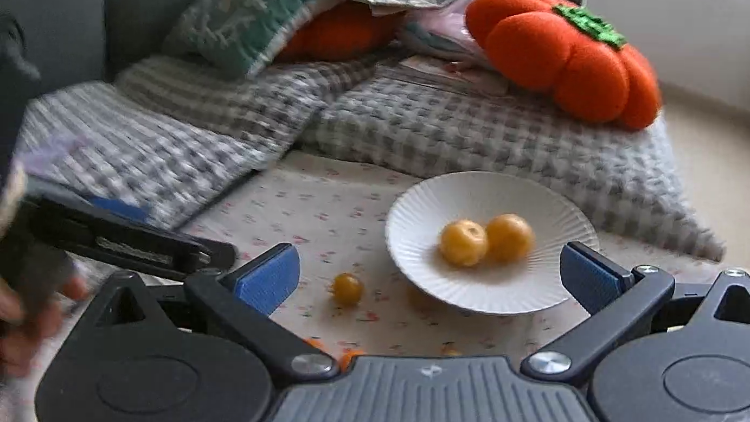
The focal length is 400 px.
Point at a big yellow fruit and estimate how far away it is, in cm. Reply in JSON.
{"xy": [461, 240], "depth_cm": 37.7}
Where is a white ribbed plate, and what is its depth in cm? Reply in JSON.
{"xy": [527, 286], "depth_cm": 35.6}
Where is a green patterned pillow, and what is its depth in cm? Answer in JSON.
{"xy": [244, 19], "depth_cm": 57.8}
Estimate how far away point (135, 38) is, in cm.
69.1
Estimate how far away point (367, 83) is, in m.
0.65
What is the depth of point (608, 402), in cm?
4.5
